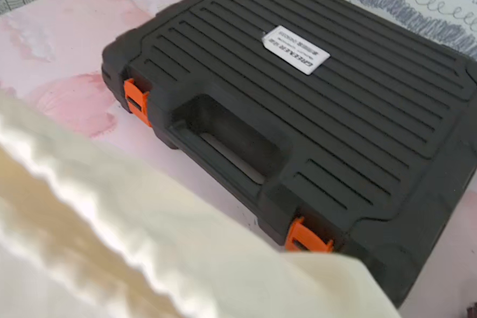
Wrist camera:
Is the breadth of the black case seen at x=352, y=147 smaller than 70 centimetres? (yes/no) yes
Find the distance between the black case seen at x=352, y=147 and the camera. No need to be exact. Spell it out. thirty-two centimetres
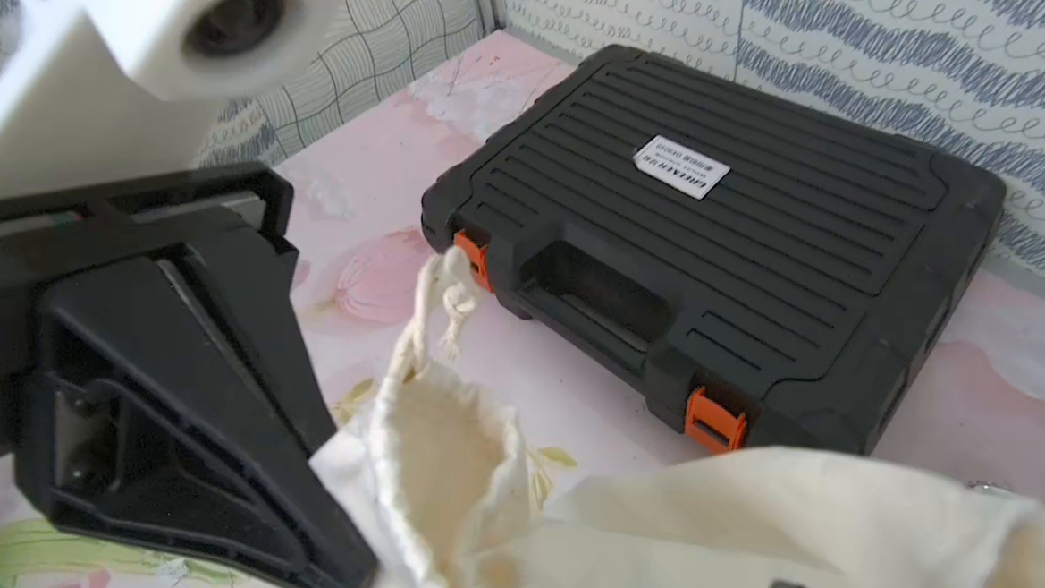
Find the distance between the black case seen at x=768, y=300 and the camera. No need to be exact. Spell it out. thirty-nine centimetres
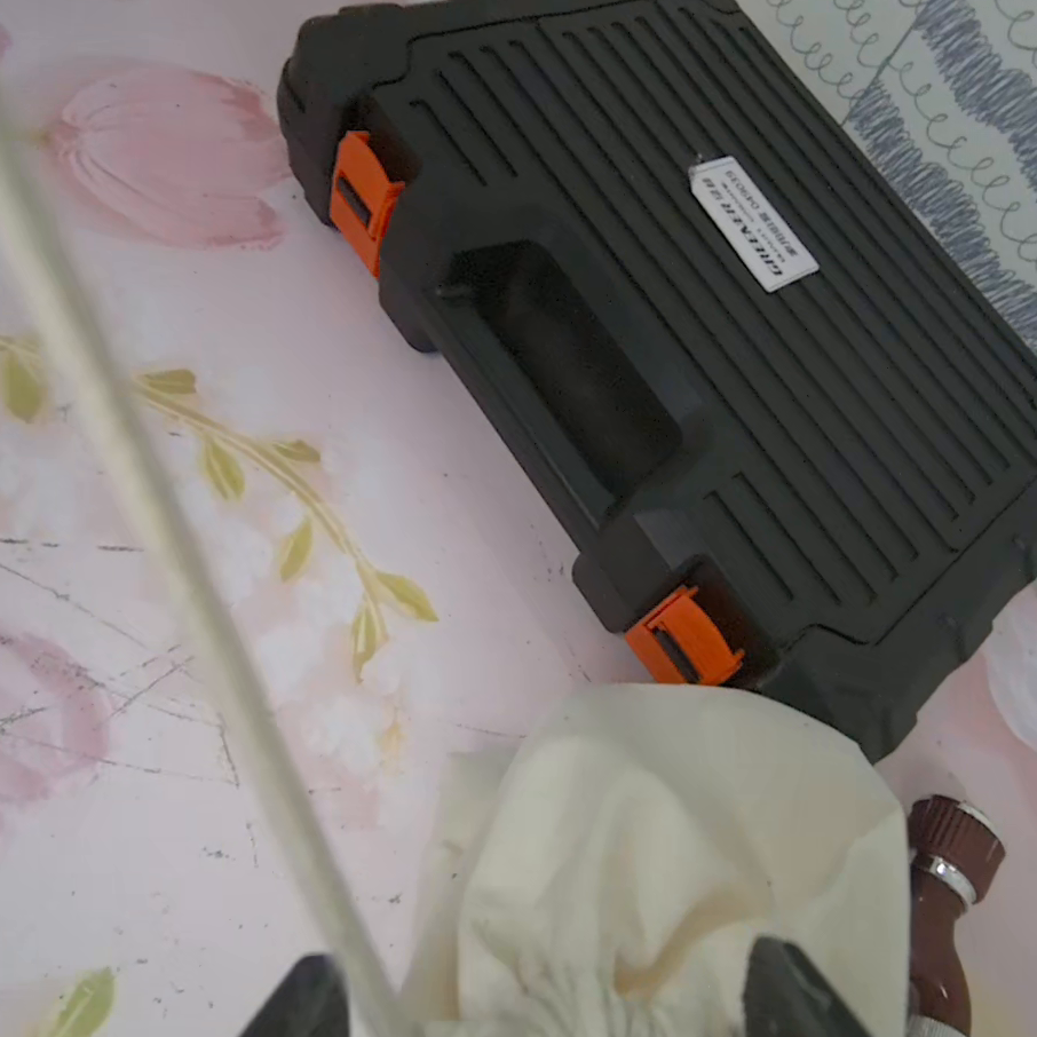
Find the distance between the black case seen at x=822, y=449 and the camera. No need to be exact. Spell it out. thirty-two centimetres
